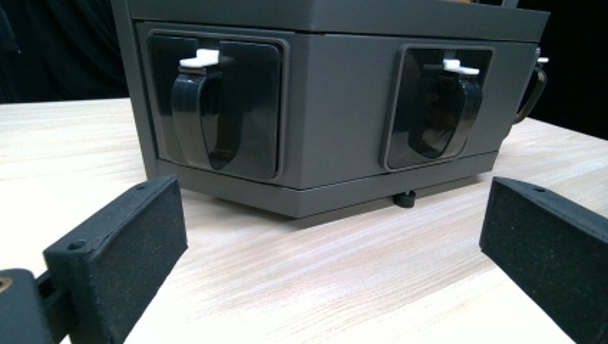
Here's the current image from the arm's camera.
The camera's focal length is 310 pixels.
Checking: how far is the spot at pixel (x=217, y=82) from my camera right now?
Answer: 0.173 m
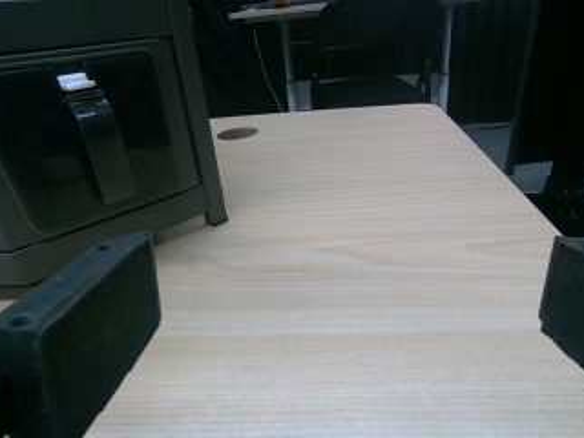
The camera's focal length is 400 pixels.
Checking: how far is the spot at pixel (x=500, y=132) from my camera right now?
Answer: 2.288 m
